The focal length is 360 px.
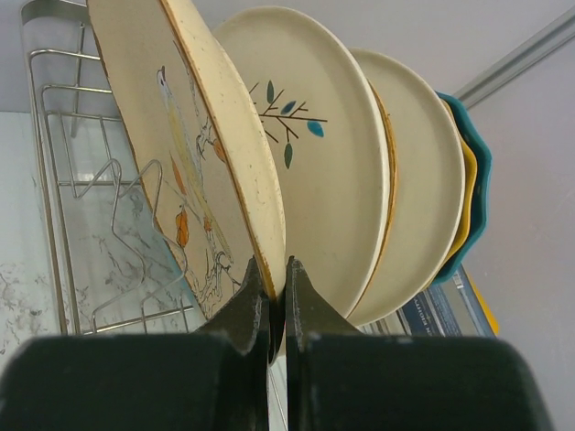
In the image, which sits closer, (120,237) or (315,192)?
(315,192)

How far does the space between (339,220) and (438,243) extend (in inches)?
3.33

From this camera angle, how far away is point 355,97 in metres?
0.16

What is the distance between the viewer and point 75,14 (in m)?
0.22

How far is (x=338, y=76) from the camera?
16.9cm

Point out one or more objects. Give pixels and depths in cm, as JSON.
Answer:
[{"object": "bird drawing", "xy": [176, 152], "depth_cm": 16.1}, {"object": "dish rack", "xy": [75, 188], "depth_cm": 28.3}, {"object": "branch drawing", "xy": [315, 129], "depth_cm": 17.9}]

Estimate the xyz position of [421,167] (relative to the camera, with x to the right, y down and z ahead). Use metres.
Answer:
(0.086, -0.031, 0.229)

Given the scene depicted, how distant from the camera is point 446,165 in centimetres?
22.0

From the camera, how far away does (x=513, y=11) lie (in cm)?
40.7

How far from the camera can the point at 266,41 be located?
19.6 cm

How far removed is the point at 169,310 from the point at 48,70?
0.20 m

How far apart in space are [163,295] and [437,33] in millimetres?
391

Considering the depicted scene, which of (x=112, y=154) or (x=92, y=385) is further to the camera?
(x=112, y=154)

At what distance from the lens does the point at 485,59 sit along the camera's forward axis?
1.636 ft

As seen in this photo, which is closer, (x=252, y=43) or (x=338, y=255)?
(x=338, y=255)

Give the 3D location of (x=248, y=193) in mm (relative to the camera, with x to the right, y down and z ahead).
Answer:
(-11, -6, 102)

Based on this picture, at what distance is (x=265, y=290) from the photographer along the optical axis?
0.10m

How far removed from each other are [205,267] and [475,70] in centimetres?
51.9
